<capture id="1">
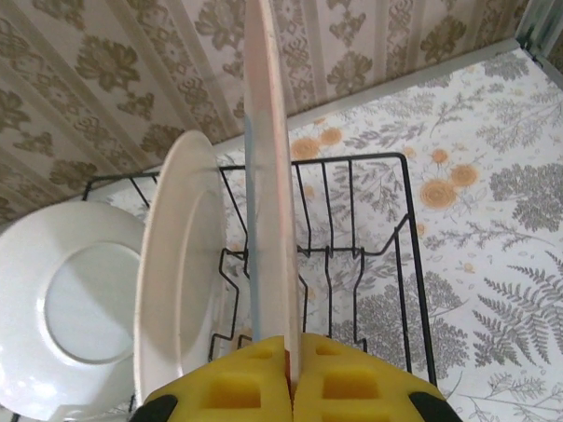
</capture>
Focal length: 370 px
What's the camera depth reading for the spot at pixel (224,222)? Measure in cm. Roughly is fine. 37cm
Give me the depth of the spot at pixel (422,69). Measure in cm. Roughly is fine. 55cm
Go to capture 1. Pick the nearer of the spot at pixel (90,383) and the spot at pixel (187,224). The spot at pixel (187,224)
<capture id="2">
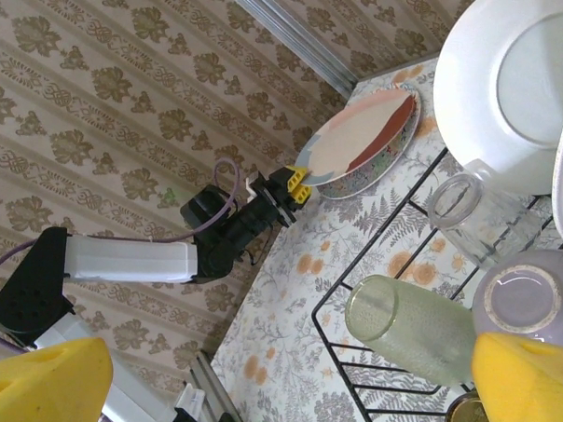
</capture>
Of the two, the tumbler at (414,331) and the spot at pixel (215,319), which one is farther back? The spot at pixel (215,319)
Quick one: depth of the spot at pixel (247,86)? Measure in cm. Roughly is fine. 81cm
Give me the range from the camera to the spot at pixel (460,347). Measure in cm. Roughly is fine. 30cm
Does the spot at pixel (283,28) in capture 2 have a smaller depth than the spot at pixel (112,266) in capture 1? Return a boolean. False
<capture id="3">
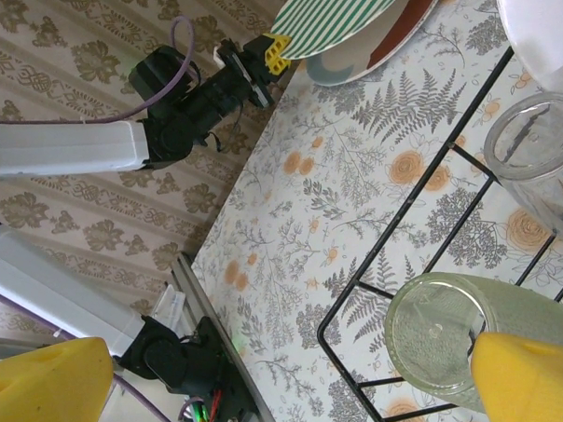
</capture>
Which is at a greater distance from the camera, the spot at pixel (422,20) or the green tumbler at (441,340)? The spot at pixel (422,20)
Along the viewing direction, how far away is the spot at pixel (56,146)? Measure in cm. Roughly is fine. 39cm
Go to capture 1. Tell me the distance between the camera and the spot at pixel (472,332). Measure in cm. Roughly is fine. 36cm
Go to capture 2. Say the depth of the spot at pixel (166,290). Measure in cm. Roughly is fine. 78cm
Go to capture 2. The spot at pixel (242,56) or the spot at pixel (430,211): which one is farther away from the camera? The spot at pixel (242,56)
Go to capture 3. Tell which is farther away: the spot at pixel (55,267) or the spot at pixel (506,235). The spot at pixel (55,267)
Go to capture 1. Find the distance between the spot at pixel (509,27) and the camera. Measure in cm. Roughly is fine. 53cm
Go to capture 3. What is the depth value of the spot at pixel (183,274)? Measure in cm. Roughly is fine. 73cm
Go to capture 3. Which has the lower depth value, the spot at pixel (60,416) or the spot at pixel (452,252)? The spot at pixel (60,416)
